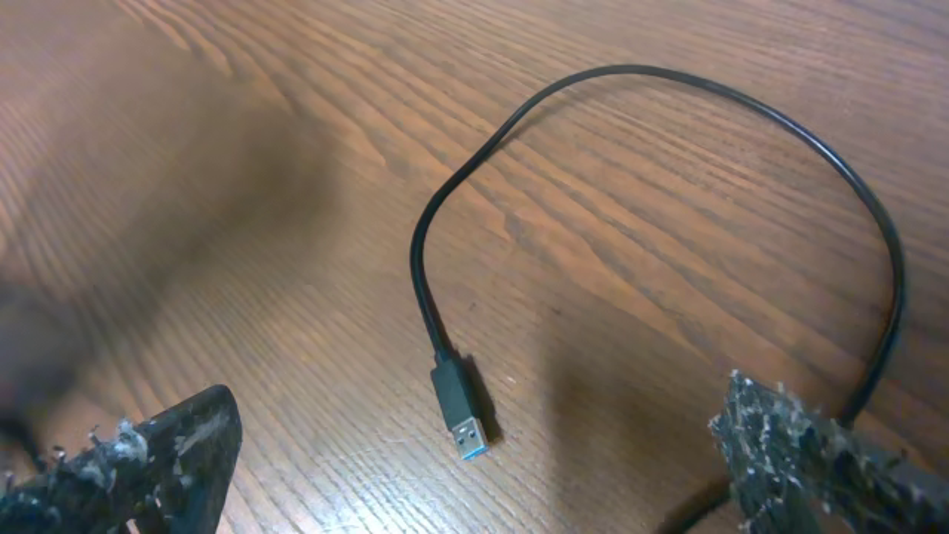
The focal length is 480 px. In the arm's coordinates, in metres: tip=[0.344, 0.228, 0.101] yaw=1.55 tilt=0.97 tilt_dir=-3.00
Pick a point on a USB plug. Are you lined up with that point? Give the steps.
USB plug: at (463, 416)
Where the gripper would land if lowered vertically: (531, 489)
Gap right in the image: about -0.024 m
Gap up in the image: about 0.025 m
Image right, in the arm's axes = (cos(yaw), sin(yaw)) = (cos(1.55), sin(1.55)) = (0.021, 1.000)
Image up, in the arm's axes = (-sin(yaw), cos(yaw)) = (-1.000, 0.021)
Move = gap right * image right + gap up * image up = -0.024 * (0.021, 1.000) + 0.025 * (-1.000, 0.021) = (-0.026, -0.023) m
New position = tip + move = (0.344, 0.228) + (-0.026, -0.023) = (0.318, 0.205) m
Distance to move = sqrt((-0.026)^2 + (-0.023)^2) = 0.035 m
Lined up (within 0.02 m)? 0.035 >= 0.02, so no
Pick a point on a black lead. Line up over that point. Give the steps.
Black lead: at (673, 76)
Where the gripper would land if lowered vertically: (531, 489)
Gap right in the image: about 0.086 m
Gap up in the image: about 0.192 m
Image right, in the arm's axes = (cos(yaw), sin(yaw)) = (cos(1.55), sin(1.55)) = (0.021, 1.000)
Image up, in the arm's axes = (-sin(yaw), cos(yaw)) = (-1.000, 0.021)
Move = gap right * image right + gap up * image up = 0.086 * (0.021, 1.000) + 0.192 * (-1.000, 0.021) = (-0.190, 0.090) m
New position = tip + move = (0.344, 0.228) + (-0.190, 0.090) = (0.154, 0.318) m
Distance to move = sqrt((-0.190)^2 + 0.090^2) = 0.210 m
Lined up to begin with (within 0.02 m)? 0.210 >= 0.02, so no
